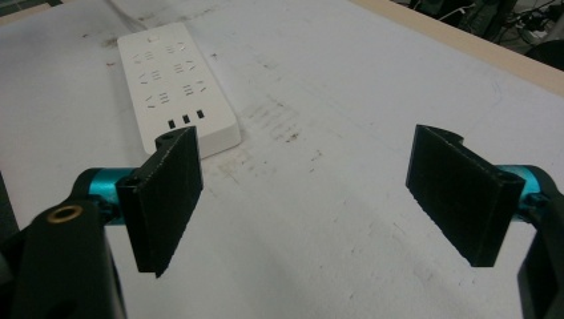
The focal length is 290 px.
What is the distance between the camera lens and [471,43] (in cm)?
40.8

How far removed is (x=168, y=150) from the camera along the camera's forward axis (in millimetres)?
89

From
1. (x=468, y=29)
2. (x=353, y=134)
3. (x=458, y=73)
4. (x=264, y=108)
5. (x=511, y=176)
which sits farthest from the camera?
(x=468, y=29)

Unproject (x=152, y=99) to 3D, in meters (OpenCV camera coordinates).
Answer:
(-0.131, -0.061, 0.293)

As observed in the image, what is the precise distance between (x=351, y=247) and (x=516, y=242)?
0.414 feet

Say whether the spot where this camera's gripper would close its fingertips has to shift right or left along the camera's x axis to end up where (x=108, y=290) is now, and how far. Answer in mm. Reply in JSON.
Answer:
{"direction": "left", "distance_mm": 38}

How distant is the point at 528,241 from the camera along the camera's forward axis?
0.22 meters

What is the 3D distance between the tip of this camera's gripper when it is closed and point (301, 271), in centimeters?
12.7

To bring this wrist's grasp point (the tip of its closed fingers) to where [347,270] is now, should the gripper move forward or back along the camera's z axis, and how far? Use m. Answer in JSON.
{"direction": "forward", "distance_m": 0.100}

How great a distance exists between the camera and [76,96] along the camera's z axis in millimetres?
346

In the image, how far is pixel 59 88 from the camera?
0.36 metres

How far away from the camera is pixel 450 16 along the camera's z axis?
1.42 meters

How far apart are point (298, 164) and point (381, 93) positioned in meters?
0.14

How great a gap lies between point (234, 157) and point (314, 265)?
0.12 m

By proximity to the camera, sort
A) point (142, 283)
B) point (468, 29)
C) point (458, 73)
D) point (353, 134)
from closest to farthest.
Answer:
1. point (142, 283)
2. point (353, 134)
3. point (458, 73)
4. point (468, 29)

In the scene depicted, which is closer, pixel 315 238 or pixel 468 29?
pixel 315 238

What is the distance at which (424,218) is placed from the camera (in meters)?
0.23

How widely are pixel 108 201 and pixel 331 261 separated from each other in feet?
0.57

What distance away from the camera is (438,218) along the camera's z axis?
0.10 m

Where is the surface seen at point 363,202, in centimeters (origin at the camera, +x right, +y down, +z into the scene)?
(7.0, 3.7, 24.5)

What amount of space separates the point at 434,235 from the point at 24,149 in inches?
15.70

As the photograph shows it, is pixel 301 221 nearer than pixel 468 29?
Yes

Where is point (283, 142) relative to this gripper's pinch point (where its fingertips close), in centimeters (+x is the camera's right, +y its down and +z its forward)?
(-0.6, -2.3, 17.7)

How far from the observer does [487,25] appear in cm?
141.7

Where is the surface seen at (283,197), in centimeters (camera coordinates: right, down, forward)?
(0.2, 3.3, 25.2)

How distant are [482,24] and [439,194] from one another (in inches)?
70.21
